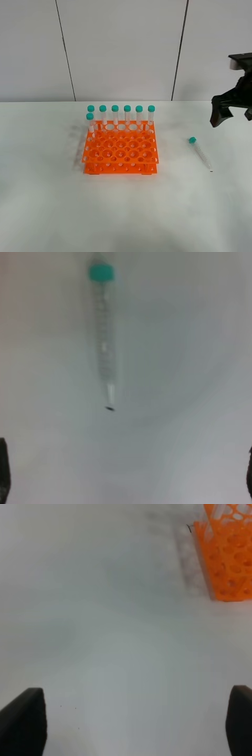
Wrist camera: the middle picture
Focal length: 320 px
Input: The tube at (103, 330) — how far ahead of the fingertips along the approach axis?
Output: Around 0.166 m.
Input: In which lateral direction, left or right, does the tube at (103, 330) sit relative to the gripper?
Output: Left.
